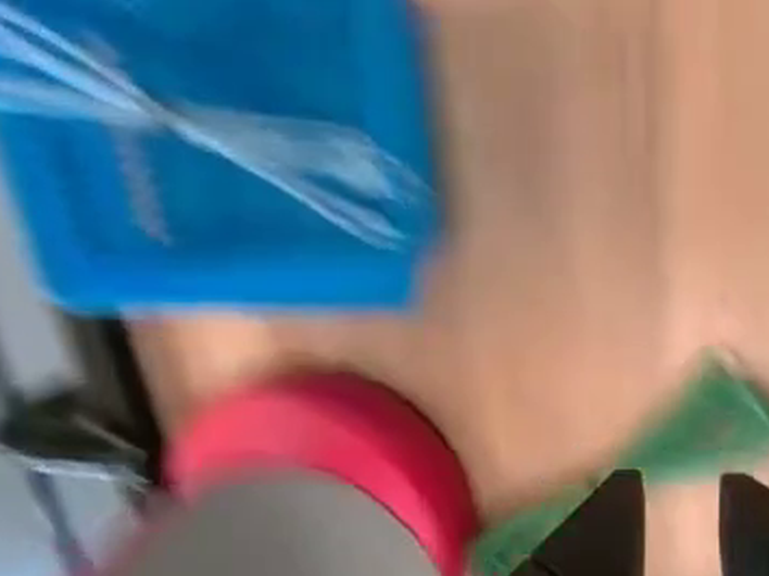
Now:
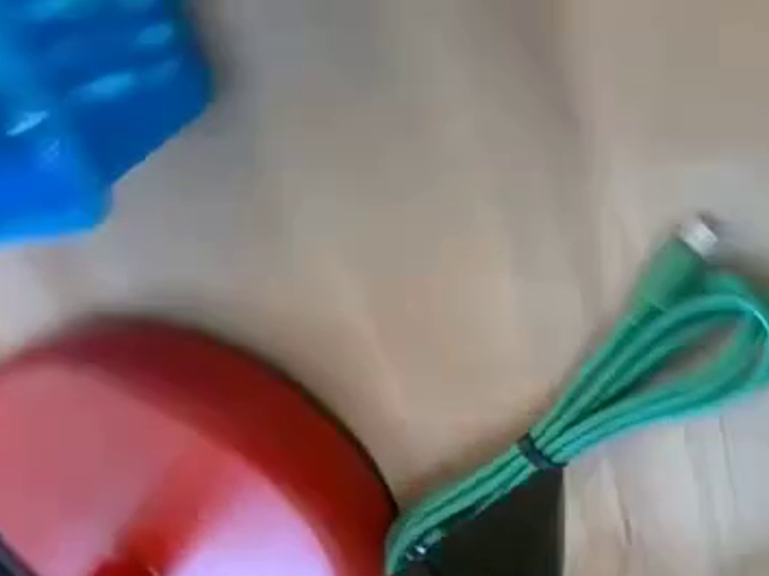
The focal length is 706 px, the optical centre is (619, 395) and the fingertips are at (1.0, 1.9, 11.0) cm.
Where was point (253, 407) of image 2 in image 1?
[411, 438]
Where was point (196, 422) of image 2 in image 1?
[373, 442]
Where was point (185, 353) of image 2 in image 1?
[371, 394]
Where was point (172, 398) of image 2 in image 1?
[362, 424]
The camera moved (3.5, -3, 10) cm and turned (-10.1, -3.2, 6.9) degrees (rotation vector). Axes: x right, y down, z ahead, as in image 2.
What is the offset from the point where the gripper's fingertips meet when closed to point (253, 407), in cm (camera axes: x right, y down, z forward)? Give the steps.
In image 1: (411, 438)
Lens distortion: small
With the camera's turn undone = (411, 438) rotated by (10.1, 3.2, -6.9) degrees = (452, 336)
Disparity in x = 452 − 253 = 199 px
Pixels from centre = 452 − 619 = -167 px
Depth = (focal length × move right − pixels from centre × move ahead) / disparity = (706 × 3.5 − (-167) × 10) / 199 = (2471 − (-1670)) / 199 = 4141 / 199 = 20.8 cm
Right of the camera = (x − centre x) × depth / focal length = (253 − 619) × 20.8 / 706 = -10.8 cm
Down from the camera = (y − centre y) × depth / focal length = (407 − 395) × 20.8 / 706 = 0.4 cm
From the fingertips = (right, down, depth) − fingertips = (-10.8, 0.4, 20.8) − (1.0, 1.9, 11.0) = (-11.8, -1.5, 9.8) cm
Between the fingers? no
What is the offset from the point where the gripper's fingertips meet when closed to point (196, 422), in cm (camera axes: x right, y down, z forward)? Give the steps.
In image 1: (373, 442)
Lens distortion: small
With the camera's turn undone = (373, 442) rotated by (10.1, 3.2, -6.9) degrees = (416, 344)
Disparity in x = 416 − 196 = 220 px
Pixels from centre = 416 − 619 = -203 px
Depth = (focal length × move right − pixels from centre × move ahead) / disparity = (706 × 3.5 − (-203) × 10) / 220 = (2471 − (-2030)) / 220 = 4501 / 220 = 20.5 cm
Right of the camera = (x − centre x) × depth / focal length = (196 − 619) × 20.5 / 706 = -12.3 cm
Down from the camera = (y − centre y) × depth / focal length = (422 − 395) × 20.5 / 706 = 0.8 cm
From the fingertips = (right, down, depth) − fingertips = (-12.3, 0.8, 20.5) − (1.0, 1.9, 11.0) = (-13.3, -1.1, 9.5) cm
Between the fingers? no
